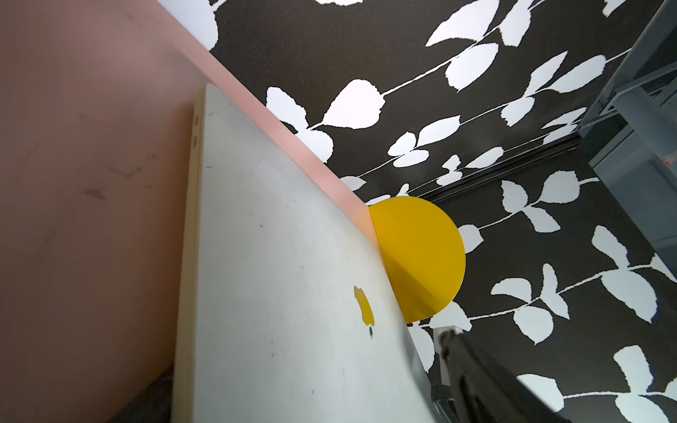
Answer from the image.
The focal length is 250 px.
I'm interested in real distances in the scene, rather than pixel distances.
point <165, 222> to point <563, 211> straight line:
84.0 cm.
point <531, 204> to point <138, 186> straight line:
83.1 cm.
point <547, 83> to point <266, 32> straight line:
49.9 cm.
nearest pick (point <165, 222>, point <547, 83>):
Point <165, 222>.
camera depth of point <138, 186>:
9.9 cm.
closer: point <563, 211> or point <266, 32>:
Point <266, 32>.
sensor-to-point <531, 204> distance:
68.1 cm.
point <428, 248> distance to camera:
42.2 cm.
